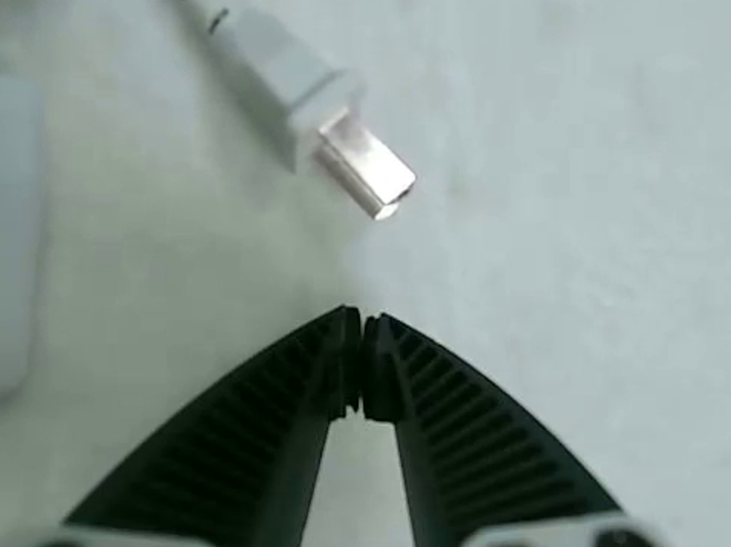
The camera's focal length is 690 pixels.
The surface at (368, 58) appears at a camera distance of 11.6 cm.
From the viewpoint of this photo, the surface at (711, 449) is 13.5 cm away.
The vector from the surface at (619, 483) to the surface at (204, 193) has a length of 9.7 cm.
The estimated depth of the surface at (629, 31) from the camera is 11.5 cm.
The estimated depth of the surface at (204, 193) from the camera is 12.0 cm.
